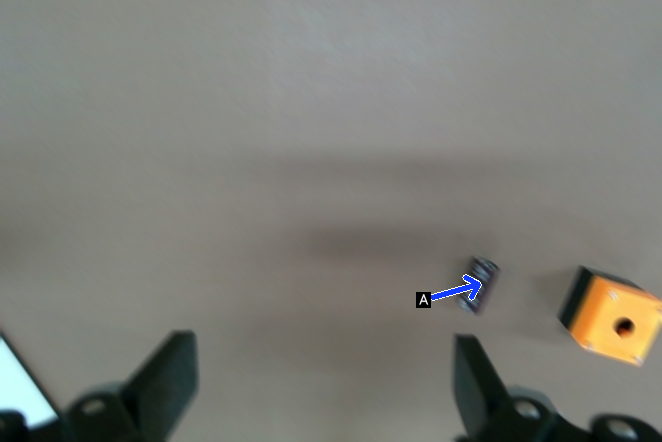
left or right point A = right
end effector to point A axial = 13.4 in
